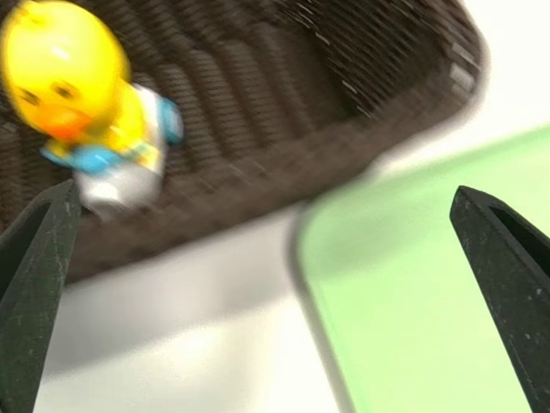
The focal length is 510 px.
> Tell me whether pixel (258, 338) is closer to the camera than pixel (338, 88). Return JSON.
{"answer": true}
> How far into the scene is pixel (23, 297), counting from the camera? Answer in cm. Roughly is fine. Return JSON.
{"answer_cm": 8}
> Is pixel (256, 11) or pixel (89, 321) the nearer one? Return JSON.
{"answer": "pixel (89, 321)"}
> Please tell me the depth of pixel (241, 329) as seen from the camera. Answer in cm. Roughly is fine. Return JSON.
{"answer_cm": 27}
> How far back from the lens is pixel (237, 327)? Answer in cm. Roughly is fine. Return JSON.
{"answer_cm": 27}
